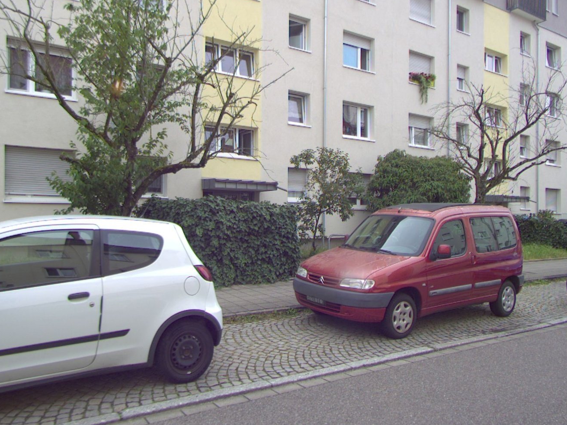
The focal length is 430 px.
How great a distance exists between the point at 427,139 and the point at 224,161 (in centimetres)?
1103

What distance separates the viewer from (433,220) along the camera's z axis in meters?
6.43

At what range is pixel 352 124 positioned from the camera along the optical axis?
67.1 ft

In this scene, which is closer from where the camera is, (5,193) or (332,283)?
(332,283)

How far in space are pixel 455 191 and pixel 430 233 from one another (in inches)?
415

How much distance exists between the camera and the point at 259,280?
884 cm

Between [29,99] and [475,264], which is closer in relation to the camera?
[475,264]

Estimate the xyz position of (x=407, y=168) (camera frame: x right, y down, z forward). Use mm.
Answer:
(4433, -1534, 15989)

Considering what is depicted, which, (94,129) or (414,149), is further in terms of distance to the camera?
(414,149)

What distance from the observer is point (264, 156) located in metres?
15.2

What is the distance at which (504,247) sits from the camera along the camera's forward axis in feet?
24.5

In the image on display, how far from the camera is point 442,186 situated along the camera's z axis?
51.5 ft

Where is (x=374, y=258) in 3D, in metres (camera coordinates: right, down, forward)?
(1.19, 0.58, 5.83)

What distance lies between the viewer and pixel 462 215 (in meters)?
6.85

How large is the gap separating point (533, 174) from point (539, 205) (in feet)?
6.24

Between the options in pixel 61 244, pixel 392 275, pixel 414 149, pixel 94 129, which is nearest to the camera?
pixel 61 244

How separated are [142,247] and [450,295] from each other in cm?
455

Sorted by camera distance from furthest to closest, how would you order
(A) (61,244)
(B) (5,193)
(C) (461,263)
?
(B) (5,193) → (C) (461,263) → (A) (61,244)

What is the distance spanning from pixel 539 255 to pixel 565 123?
54.7ft

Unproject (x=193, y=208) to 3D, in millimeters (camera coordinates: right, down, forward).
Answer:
(-1775, -82, 8200)

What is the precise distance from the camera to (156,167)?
965 centimetres

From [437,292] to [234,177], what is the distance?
9.26 metres

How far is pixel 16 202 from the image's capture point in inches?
413
